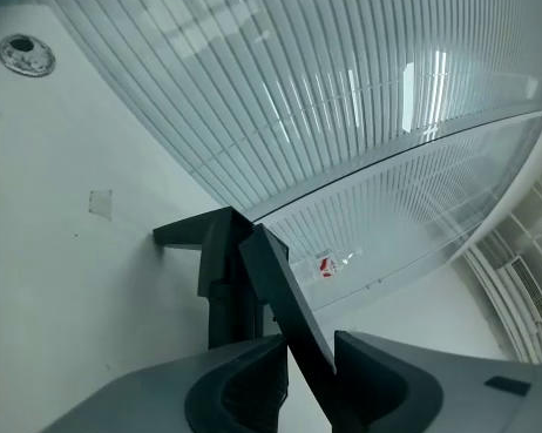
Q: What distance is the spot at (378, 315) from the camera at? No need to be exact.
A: Roughly 170 centimetres
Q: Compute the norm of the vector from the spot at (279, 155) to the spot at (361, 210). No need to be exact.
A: Roughly 33 centimetres
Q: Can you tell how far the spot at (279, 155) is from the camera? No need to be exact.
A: Roughly 35 centimetres
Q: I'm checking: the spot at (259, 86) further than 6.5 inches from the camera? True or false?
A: True
